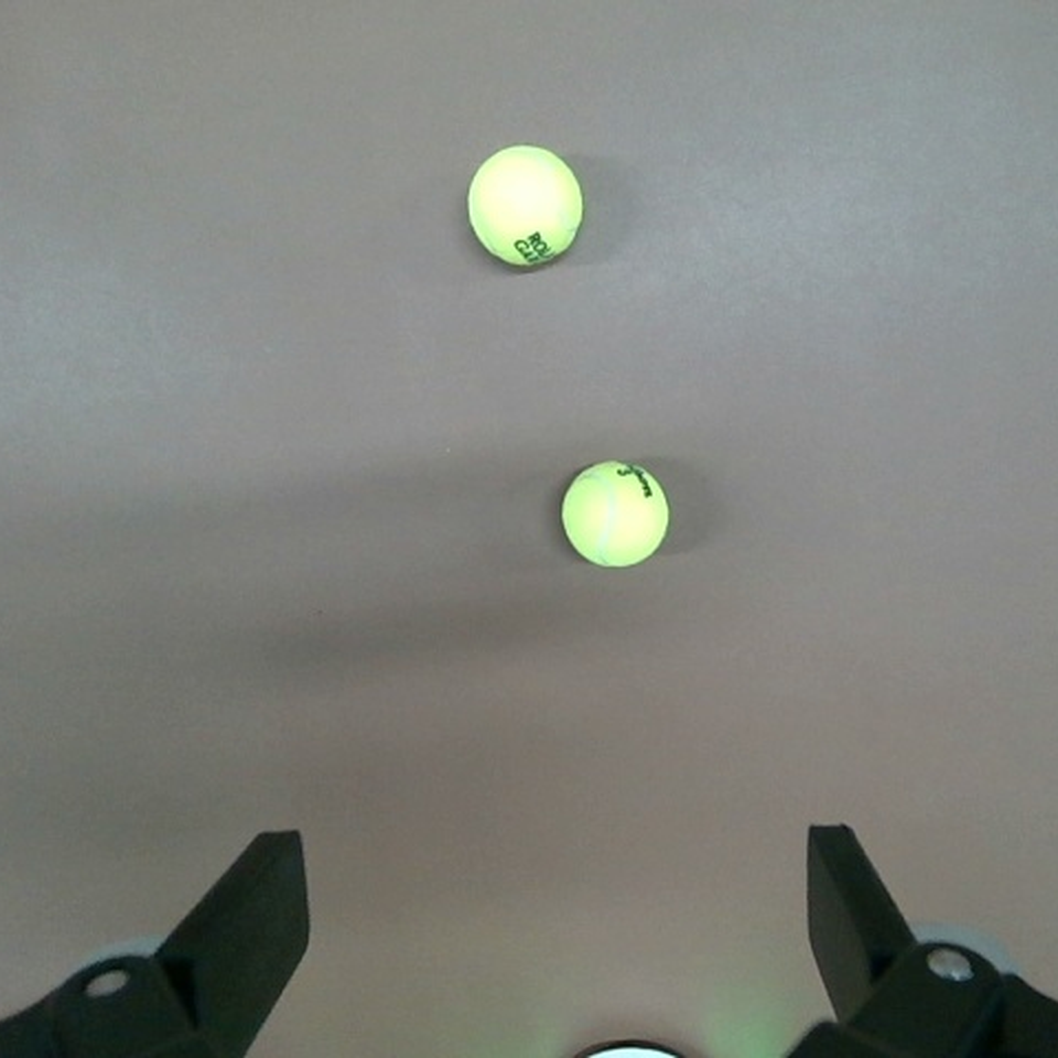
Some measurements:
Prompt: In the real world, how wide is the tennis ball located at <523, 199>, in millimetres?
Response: about 64 millimeters

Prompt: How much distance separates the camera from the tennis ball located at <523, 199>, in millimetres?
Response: about 477 millimeters

